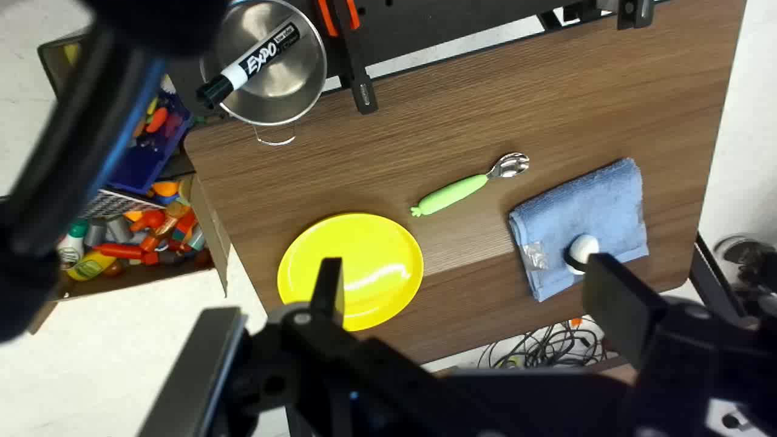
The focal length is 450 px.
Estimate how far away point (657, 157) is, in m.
0.586
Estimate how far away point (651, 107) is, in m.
0.545
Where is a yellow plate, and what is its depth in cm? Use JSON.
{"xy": [358, 261], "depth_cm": 57.4}
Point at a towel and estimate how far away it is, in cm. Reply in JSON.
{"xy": [598, 200], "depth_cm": 57.1}
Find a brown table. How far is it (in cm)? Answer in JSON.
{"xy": [425, 139], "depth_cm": 50.9}
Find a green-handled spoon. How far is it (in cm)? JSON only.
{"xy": [452, 194], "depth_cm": 53.6}
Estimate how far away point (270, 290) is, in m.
0.578
